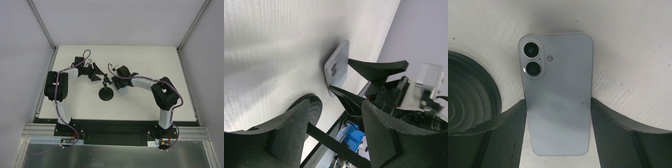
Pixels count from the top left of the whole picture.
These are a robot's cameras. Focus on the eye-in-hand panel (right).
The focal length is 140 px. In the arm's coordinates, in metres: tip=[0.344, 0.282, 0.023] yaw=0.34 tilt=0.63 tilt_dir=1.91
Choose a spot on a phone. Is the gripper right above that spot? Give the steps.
Phone: pixel (556, 105)
Where the gripper would land: (559, 100)
Gap right in the image ≈ -0.003 m
Gap up in the image ≈ -0.005 m
Image right, in the arm's axes = (cos(yaw), sin(yaw)) = (cos(0.34), sin(0.34)) = (0.943, 0.333)
Image up, in the arm's axes = (-sin(yaw), cos(yaw)) = (-0.333, 0.943)
Move = gap right · image right + gap up · image up = -0.003 · (0.943, 0.333) + (-0.005) · (-0.333, 0.943) = (-0.001, -0.006) m
Goal = tip + move = (0.344, 0.282) + (-0.001, -0.006) = (0.343, 0.276) m
Distance to move = √((-0.001)² + (-0.006)²) = 0.006 m
Lined up (within 0.02 m)? 0.006 < 0.02, so yes
